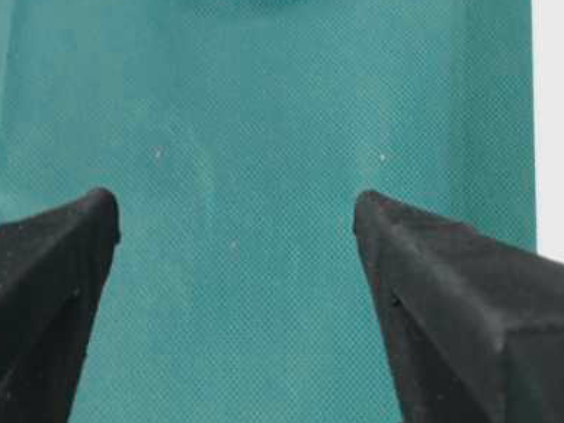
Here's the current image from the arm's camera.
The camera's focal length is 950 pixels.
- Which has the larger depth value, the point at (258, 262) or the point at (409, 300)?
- The point at (258, 262) sits farther back.
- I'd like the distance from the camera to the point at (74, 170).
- I'd say 28.5 cm.
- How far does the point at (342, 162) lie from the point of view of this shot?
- The camera is 29.0 cm from the point at (342, 162).
